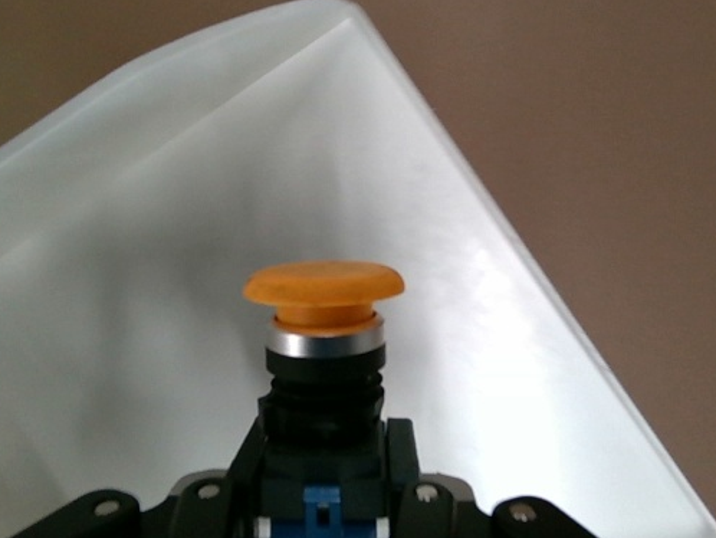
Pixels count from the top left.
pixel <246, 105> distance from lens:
22 cm.
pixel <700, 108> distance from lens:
41 cm.
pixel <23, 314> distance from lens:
23 cm.
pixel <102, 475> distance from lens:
23 cm.
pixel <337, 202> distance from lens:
22 cm.
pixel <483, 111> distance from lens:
42 cm.
